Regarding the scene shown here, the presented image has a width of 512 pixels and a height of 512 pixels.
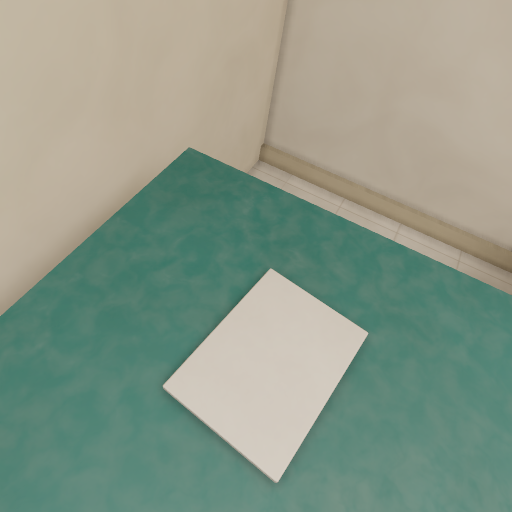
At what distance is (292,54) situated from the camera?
1677mm

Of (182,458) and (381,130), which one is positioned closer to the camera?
(182,458)

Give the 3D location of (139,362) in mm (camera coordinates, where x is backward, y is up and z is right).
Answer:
(-649, -173, -190)

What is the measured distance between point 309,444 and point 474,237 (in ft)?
5.198

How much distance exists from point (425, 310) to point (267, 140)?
57.72 inches

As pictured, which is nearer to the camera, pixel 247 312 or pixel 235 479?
pixel 235 479

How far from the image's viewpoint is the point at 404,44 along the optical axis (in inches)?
57.23

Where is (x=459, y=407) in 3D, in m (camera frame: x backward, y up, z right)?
(-0.672, -0.255, 0.343)

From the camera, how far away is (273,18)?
1.499 meters

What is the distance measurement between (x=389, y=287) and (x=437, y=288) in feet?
0.343

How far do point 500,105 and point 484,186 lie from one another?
349 millimetres

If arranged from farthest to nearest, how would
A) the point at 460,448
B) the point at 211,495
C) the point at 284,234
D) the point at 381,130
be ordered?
the point at 381,130 → the point at 284,234 → the point at 460,448 → the point at 211,495

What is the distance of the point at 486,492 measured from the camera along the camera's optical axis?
59.7 centimetres

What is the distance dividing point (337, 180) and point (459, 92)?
2.124ft

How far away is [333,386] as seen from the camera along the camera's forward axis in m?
0.654

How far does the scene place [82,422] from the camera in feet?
1.919

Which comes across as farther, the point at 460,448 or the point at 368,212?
the point at 368,212

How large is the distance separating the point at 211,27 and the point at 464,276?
3.140ft

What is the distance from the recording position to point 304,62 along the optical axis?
167.5 centimetres

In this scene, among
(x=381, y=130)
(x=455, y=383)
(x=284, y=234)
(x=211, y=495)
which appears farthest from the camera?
(x=381, y=130)

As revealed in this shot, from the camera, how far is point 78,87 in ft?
2.681

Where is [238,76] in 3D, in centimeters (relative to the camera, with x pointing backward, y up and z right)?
(-145.5, 65.4, -6.4)

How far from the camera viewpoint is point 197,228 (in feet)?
2.745
